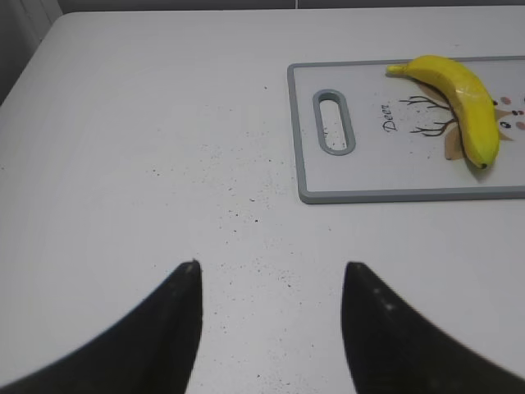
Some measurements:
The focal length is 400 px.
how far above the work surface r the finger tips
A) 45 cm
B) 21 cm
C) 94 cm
B
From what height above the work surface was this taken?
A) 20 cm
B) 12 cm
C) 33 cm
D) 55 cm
C
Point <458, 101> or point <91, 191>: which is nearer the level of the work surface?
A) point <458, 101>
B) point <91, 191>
B
